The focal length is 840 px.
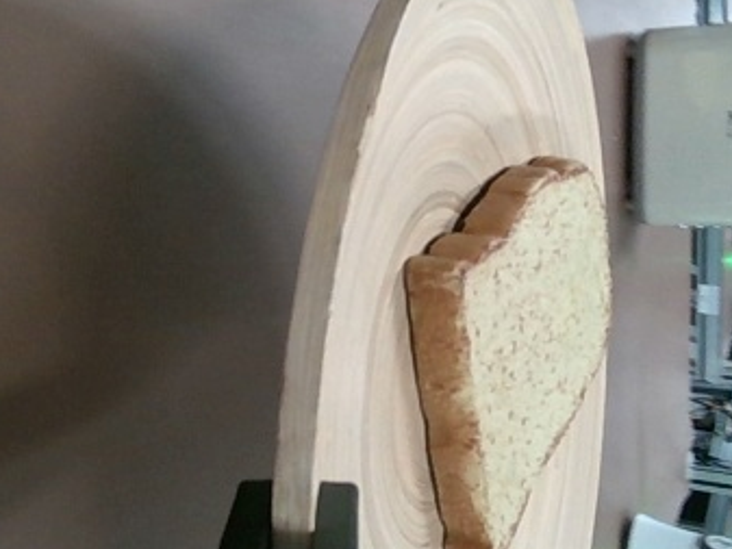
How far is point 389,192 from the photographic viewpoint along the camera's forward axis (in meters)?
0.228

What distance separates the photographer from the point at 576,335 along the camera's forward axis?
12.99 inches

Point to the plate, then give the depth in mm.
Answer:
(385, 281), 237 mm

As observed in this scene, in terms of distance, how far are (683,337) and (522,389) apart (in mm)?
1416

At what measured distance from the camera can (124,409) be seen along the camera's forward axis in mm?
285

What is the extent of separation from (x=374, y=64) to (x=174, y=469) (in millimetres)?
193

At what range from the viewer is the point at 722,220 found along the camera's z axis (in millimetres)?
1013

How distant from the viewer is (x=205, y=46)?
315 mm

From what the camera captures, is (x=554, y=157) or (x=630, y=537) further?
(x=630, y=537)

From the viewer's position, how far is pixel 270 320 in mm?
363

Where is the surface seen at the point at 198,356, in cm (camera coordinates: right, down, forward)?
(-6.3, 3.1, 31.9)

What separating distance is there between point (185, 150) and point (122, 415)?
0.097 m

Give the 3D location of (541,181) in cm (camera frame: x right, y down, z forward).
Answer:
(6.0, -3.2, 28.8)

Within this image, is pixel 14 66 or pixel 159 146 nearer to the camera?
pixel 14 66

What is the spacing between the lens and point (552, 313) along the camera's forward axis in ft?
1.012

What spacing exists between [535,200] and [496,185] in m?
0.014

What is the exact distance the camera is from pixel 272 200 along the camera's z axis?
14.18 inches

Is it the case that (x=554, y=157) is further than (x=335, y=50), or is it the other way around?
(x=335, y=50)
